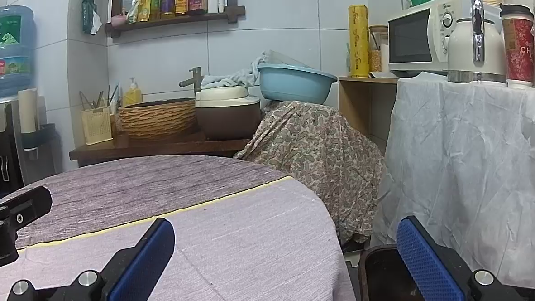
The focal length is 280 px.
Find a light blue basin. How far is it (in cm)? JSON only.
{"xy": [281, 83], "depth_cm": 107.7}
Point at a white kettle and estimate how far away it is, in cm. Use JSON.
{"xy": [477, 56], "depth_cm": 51.7}
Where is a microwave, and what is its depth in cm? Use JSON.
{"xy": [419, 31], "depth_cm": 84.0}
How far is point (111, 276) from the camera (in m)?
0.06
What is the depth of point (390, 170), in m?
0.86
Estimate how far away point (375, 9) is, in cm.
130.9
